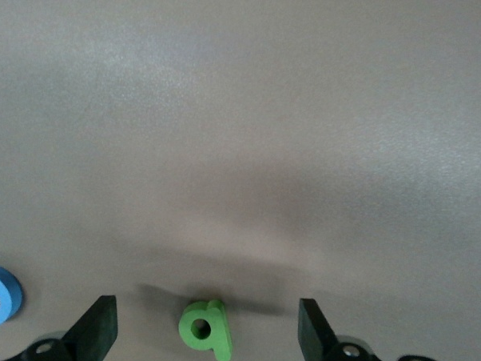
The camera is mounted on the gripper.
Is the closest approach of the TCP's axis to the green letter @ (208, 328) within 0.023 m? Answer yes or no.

Yes

